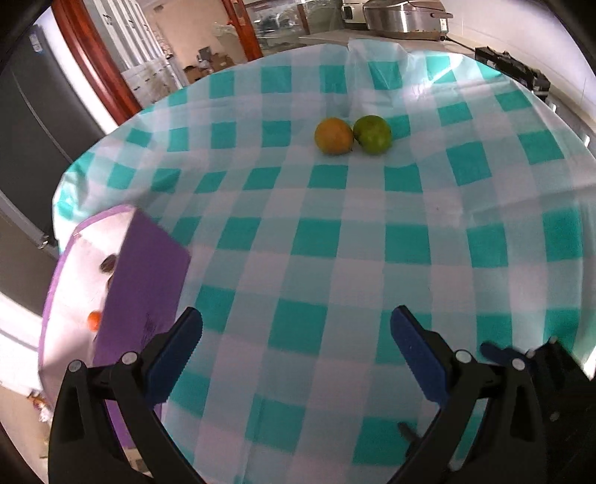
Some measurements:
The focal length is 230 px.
Can you see an orange fruit? Return a boolean.
Answer: true
Is the gap between the camera and point column 322, row 172 smaller than 70 cm? Return a boolean.
Answer: true
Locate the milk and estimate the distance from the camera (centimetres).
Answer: I don't see the milk anywhere in the frame.
Please tell me the depth of the teal-and-white checked table at column 335, row 260 as seen from the camera. Reply in plain English.
Answer: Around 26.0 cm.
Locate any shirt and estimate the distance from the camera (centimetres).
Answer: I can't see the shirt here.
Give a pixel on a green fruit, and its distance along the optical axis in centimetres.
Answer: column 372, row 134, 30.1 cm
Let me check the distance from point column 307, row 429 to the purple box at column 141, row 286. Reply in plain English.
Answer: approx 22.9 cm
